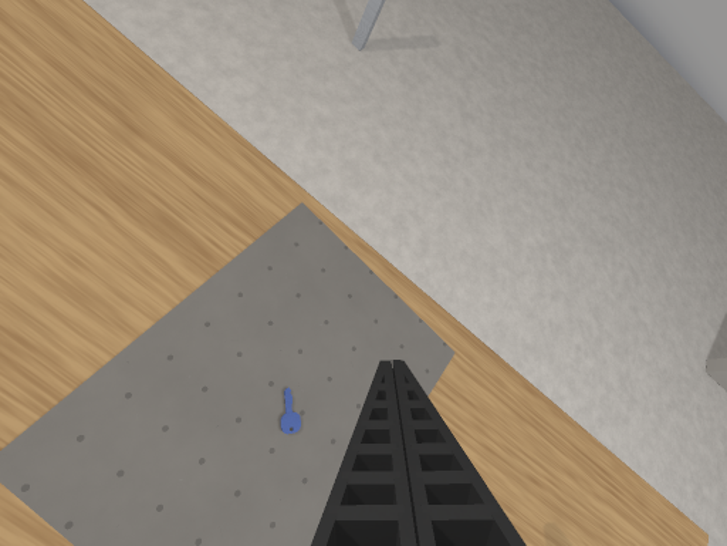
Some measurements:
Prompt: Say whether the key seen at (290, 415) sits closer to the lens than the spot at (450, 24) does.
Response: yes

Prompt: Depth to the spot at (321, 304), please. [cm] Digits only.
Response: 43.9

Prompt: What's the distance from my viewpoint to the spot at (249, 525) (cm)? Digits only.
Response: 34.4

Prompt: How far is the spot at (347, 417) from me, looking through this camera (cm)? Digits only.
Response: 40.9

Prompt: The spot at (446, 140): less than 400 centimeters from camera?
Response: yes

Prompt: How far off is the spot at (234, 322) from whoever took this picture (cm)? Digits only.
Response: 39.5

